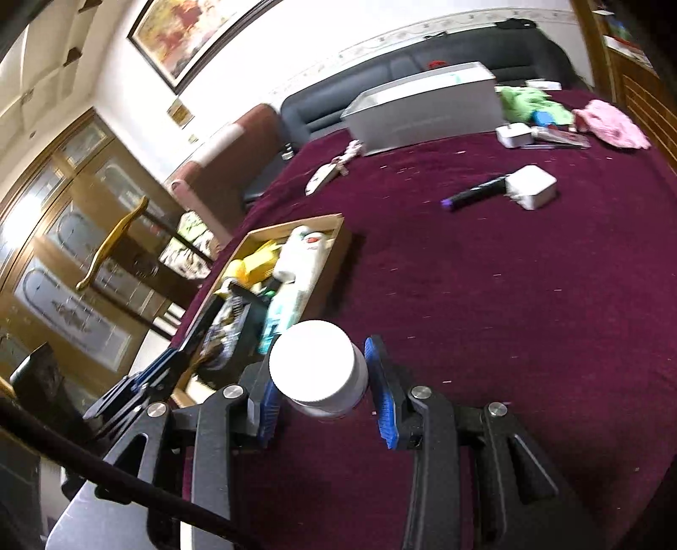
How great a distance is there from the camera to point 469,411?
70 millimetres

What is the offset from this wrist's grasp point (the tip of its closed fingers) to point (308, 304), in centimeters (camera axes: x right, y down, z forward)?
(-1.9, -0.8, 14.1)

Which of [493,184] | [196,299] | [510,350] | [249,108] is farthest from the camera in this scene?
[249,108]

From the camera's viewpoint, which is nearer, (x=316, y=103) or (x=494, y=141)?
(x=494, y=141)

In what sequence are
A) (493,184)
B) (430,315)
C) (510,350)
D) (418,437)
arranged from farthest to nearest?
(493,184), (430,315), (510,350), (418,437)

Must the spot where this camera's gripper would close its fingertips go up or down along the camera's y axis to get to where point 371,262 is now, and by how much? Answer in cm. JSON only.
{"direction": "up", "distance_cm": 5.4}

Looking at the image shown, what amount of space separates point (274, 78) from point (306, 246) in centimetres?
179.7

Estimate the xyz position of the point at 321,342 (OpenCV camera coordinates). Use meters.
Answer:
(-0.001, 0.022, 0.086)

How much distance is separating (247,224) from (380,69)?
120.9cm

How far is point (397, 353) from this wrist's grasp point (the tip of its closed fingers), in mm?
111

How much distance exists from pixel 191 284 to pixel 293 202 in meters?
0.658

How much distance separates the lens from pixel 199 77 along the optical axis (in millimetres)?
1479

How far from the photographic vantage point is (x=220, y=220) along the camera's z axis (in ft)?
4.527

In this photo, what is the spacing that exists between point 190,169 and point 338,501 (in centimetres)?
148.8

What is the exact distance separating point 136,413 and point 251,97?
2140mm

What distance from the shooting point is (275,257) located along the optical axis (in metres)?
0.376

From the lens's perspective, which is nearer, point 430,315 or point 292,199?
point 430,315

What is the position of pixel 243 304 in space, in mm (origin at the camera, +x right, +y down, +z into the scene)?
(-95, 31, 289)

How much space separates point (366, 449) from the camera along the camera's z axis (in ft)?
0.573

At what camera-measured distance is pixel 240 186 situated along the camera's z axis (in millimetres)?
1454

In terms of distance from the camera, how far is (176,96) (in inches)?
65.92

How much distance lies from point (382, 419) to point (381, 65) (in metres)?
1.547

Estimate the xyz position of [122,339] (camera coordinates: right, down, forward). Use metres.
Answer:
(-2.376, 0.719, 2.317)

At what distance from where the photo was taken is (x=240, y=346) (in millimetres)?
268

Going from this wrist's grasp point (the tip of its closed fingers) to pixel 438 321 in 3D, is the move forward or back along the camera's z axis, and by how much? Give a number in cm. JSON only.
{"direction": "forward", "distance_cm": 8.4}

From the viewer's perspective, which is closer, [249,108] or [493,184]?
[493,184]

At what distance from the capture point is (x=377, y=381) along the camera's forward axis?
9.0 centimetres
